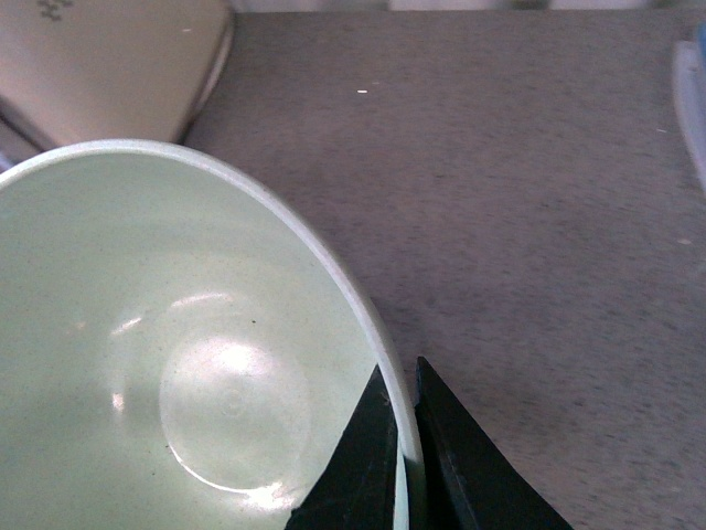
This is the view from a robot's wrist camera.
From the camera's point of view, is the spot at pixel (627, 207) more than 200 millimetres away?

Yep

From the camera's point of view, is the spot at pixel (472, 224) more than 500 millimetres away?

Nope

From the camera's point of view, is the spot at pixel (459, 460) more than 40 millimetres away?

Yep

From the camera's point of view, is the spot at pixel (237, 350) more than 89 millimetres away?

Yep

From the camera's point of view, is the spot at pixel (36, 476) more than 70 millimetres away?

Yep

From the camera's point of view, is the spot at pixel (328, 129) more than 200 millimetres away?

Yep

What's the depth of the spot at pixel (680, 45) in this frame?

334 millimetres

